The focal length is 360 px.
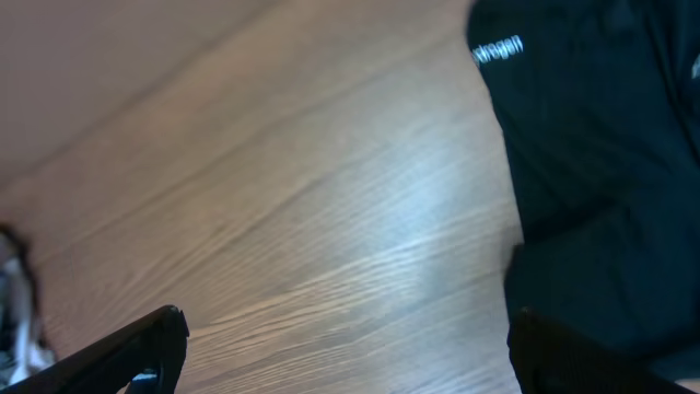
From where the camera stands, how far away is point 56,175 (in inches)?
24.12

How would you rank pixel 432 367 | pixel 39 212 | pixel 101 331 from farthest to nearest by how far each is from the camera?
1. pixel 39 212
2. pixel 101 331
3. pixel 432 367

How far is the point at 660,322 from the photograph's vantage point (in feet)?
1.143

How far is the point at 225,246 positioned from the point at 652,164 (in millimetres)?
514

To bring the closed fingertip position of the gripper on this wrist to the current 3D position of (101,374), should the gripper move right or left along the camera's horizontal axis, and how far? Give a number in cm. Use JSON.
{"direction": "left", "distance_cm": 4.4}

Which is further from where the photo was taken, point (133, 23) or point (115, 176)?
point (115, 176)

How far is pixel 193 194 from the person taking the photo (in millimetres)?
527

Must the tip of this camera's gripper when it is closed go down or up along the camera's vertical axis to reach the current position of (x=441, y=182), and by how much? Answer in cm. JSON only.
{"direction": "up", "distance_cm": 5.1}

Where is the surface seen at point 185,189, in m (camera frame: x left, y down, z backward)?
(0.242, -0.008, -0.531)

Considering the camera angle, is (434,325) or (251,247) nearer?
(434,325)

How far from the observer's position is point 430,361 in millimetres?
420

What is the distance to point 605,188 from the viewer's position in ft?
1.188

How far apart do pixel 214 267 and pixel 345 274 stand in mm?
197

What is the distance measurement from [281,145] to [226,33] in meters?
0.191

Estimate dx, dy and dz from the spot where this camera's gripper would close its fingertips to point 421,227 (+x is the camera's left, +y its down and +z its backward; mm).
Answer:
(-90, 3, -334)

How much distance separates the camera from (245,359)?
0.492m

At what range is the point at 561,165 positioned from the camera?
37.8cm

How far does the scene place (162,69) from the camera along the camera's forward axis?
530mm

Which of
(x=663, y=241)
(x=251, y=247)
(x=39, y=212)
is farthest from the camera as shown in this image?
(x=39, y=212)

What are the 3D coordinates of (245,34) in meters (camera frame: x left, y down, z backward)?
(0.146, -0.232, -0.510)

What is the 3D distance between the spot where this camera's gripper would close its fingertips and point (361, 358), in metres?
0.389

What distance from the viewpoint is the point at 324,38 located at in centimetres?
47.4

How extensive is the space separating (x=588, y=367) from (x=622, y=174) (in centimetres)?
38.0

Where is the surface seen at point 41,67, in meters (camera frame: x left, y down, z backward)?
(0.372, -0.156, -0.427)

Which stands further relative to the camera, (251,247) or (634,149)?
(251,247)

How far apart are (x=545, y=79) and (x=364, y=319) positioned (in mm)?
346

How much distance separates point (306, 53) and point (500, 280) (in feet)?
1.239
